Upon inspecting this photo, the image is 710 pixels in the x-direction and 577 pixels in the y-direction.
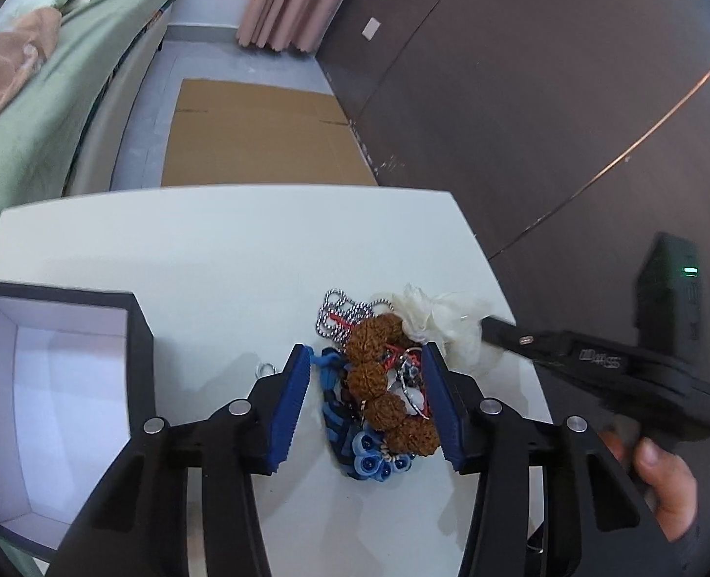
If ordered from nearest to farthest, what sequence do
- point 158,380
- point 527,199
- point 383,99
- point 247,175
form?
point 158,380
point 527,199
point 247,175
point 383,99

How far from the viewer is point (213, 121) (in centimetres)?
80.2

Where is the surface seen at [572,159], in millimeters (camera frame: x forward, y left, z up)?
(455, -446, 261)

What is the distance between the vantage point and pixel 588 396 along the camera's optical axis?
0.474 m

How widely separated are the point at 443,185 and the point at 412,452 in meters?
0.756

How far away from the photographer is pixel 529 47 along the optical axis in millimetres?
447

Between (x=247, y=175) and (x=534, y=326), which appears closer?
(x=534, y=326)

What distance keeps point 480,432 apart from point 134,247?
0.201 m

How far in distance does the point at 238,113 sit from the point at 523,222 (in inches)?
37.55

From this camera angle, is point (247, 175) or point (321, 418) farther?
point (247, 175)

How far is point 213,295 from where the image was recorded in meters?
0.166

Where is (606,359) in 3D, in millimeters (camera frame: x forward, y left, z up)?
(102, -118, -35)

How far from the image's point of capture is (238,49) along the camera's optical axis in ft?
3.501

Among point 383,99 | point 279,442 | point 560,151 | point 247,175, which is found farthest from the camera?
point 383,99

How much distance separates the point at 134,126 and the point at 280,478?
3.397 feet

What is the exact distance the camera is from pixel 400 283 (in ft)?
0.774

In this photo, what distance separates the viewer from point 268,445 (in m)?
0.065

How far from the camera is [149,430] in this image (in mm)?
61

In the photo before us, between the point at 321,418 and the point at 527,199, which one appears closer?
the point at 321,418

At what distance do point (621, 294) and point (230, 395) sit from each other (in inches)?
25.05

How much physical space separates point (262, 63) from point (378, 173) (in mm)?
844

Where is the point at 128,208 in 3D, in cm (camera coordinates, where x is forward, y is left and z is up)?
(15.7, 15.5, 5.2)

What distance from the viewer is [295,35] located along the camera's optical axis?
110.2 cm
